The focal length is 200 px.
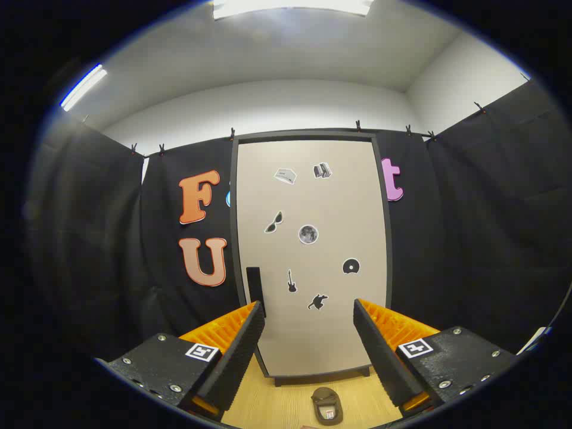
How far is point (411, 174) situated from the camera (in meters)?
0.945

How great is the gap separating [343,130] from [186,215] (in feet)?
3.451

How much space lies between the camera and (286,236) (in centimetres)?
41.8

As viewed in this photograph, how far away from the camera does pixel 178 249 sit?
0.926m

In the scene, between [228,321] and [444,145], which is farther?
[444,145]

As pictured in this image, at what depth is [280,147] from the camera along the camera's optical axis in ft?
1.477

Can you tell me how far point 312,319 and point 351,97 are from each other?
181.3 centimetres

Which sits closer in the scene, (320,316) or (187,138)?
(320,316)

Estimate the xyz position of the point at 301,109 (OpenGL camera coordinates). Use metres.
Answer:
(0.098, 0.925, -1.300)

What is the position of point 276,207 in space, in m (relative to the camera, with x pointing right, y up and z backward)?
(-0.021, 0.017, -0.427)

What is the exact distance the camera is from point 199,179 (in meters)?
1.010

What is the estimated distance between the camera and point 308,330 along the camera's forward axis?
384 millimetres

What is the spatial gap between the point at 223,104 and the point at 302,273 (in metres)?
1.589

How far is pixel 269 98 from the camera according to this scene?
4.352ft

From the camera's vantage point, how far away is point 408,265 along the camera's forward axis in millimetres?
853

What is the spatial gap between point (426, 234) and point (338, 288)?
812 mm

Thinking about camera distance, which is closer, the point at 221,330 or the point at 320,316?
the point at 221,330

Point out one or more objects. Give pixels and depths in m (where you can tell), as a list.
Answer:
- dark handle [254, 286]: 0.390 m
- tall shoe cabinet [312, 196]: 0.429 m
- brown shoe [327, 404]
- wooden floor [271, 404]
